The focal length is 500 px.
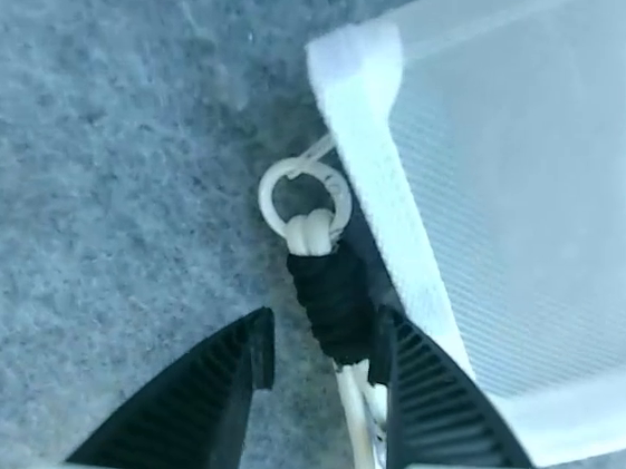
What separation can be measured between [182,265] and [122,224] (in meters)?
0.018

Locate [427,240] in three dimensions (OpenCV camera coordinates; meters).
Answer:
(0.029, 0.001, 0.127)

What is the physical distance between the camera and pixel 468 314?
0.137m

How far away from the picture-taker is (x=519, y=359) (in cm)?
14.0

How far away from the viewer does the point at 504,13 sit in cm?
11.1

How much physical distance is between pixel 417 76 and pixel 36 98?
0.294 ft

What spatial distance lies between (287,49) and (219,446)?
83mm

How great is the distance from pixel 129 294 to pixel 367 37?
0.089m

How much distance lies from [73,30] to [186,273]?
0.208ft

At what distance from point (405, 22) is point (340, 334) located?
0.074 metres

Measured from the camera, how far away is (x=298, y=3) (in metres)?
0.110

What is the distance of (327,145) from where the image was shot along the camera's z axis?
0.399 ft

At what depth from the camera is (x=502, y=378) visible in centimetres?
14.2

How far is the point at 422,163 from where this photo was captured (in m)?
0.123

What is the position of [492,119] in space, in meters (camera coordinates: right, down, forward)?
(0.043, -0.027, 0.119)

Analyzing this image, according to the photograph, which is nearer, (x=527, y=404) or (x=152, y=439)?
(x=152, y=439)

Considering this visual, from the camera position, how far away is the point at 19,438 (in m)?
0.150

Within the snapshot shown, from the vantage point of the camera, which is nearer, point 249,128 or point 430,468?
point 430,468

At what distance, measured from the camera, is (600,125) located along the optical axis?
4.69 inches

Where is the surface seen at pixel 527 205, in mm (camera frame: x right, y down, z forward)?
(53, -7, 125)

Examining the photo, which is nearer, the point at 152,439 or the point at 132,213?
the point at 152,439
